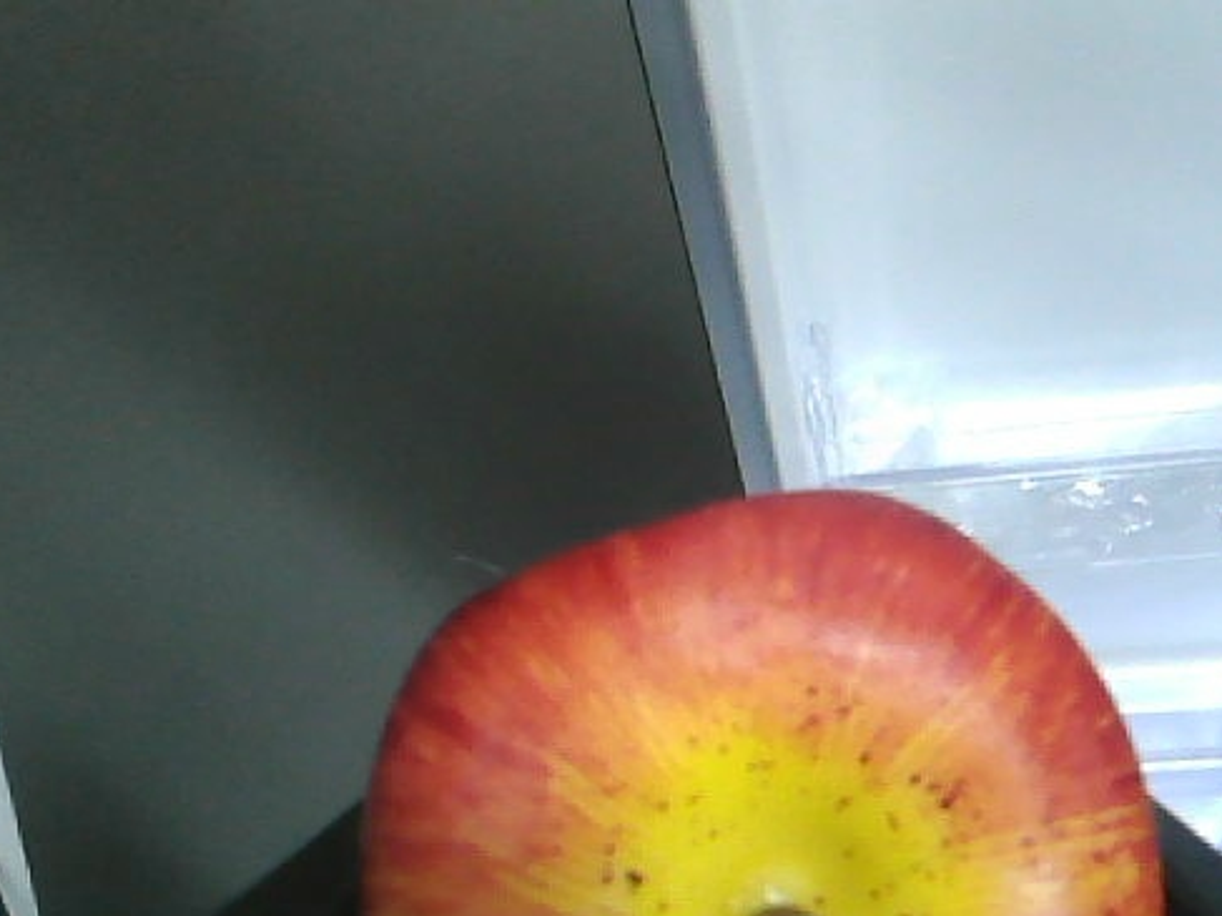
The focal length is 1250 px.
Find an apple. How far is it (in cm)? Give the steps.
Pixel: (764, 879)
Edges: (365, 848), (1155, 848)
Size in pixels = 1155 - 365 = 790 px
True size ≈ 5.8 cm
Depth = focal length · true size / size in pixels = 1250 · 5.8 / 790 = 9.2 cm
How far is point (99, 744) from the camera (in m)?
1.037
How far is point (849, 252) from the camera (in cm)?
44.4
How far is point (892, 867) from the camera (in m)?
0.084
